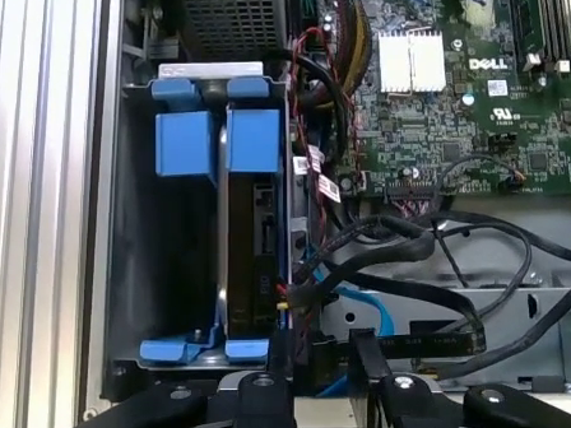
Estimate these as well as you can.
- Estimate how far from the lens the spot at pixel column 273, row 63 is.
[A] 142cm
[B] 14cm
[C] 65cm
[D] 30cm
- D
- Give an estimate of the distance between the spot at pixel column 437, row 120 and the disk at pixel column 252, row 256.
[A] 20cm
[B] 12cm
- A
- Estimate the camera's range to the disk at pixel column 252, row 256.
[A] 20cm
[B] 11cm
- A
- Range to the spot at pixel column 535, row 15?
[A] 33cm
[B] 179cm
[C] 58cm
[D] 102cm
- A
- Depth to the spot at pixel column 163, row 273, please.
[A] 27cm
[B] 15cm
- A
